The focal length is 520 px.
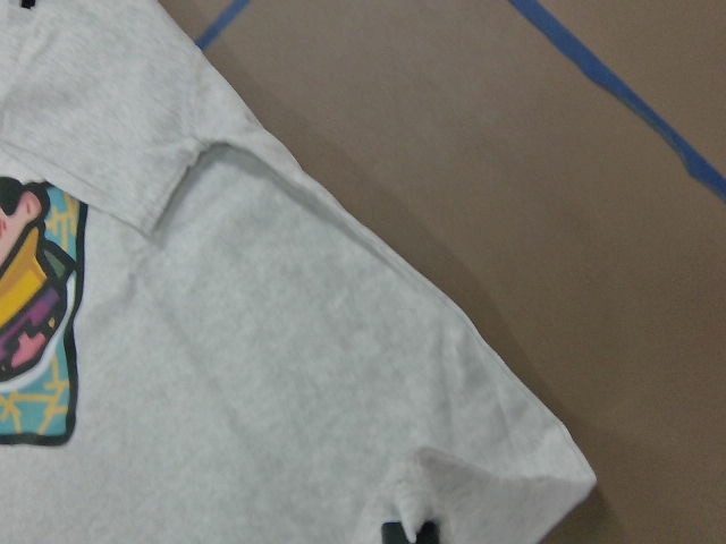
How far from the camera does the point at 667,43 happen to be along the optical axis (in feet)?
0.834

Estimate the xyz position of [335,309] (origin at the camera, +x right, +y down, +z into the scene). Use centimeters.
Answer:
(-1.6, 2.2, 28.6)

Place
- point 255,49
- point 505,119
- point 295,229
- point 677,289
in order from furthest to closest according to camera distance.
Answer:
point 255,49
point 295,229
point 505,119
point 677,289

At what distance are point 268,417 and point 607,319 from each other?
0.180m

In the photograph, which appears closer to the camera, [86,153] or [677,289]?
[677,289]

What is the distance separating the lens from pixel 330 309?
28.7 cm

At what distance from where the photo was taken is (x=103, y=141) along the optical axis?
0.337 meters

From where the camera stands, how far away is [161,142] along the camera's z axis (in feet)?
1.069

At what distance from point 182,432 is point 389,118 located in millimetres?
214

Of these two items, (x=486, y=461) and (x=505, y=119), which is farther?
(x=505, y=119)

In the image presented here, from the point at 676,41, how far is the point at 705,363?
0.505 feet

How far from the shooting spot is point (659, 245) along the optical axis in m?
0.245

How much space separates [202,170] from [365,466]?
0.196 meters

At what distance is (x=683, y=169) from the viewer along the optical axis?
9.68 inches

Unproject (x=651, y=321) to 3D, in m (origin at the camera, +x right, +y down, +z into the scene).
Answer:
(0.133, 0.024, 0.243)

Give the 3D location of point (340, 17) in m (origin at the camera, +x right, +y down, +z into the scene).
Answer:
(-0.014, -0.151, 0.313)

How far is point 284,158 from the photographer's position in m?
0.302

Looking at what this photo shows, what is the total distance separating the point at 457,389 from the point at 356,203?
0.376 feet

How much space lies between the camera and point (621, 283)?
0.249 metres

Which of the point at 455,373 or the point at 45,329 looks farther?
the point at 45,329

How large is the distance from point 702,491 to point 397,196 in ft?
0.651

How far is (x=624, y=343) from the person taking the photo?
9.65 inches

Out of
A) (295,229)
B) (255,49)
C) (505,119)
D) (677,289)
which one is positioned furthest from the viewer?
(255,49)
